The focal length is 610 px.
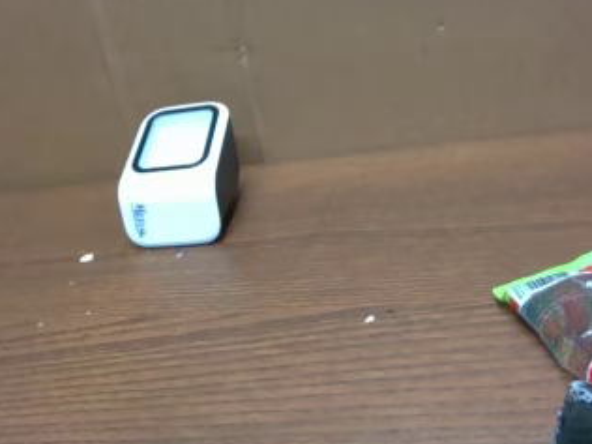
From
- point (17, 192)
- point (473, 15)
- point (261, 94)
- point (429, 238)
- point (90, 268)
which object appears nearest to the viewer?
point (429, 238)

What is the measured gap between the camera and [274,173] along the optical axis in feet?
2.057

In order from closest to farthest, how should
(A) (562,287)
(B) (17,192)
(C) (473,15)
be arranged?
(A) (562,287) → (C) (473,15) → (B) (17,192)

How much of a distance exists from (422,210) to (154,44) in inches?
12.67

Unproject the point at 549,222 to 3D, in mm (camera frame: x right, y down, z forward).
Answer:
(187, -1, 462)

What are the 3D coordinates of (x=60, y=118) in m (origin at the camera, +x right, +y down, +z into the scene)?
(-0.269, -0.118, 0.674)

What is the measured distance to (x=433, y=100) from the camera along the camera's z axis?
0.602 meters

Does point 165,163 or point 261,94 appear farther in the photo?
point 261,94

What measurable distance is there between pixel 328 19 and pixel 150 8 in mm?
180

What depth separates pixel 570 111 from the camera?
1.928 ft

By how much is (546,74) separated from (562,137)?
62mm

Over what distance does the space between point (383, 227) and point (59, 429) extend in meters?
0.278

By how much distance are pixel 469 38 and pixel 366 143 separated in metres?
0.143

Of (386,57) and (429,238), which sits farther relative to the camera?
(386,57)

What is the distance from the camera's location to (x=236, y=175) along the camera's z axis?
0.593m

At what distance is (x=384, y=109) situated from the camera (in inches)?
24.18

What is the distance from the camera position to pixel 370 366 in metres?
0.361

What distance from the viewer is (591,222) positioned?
1.487ft

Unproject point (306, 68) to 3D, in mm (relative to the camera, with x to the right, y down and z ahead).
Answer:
(10, -154, 604)

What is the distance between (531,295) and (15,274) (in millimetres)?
425

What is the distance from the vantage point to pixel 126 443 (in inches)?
13.39

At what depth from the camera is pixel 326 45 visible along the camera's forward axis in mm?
589

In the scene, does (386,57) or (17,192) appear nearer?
(386,57)
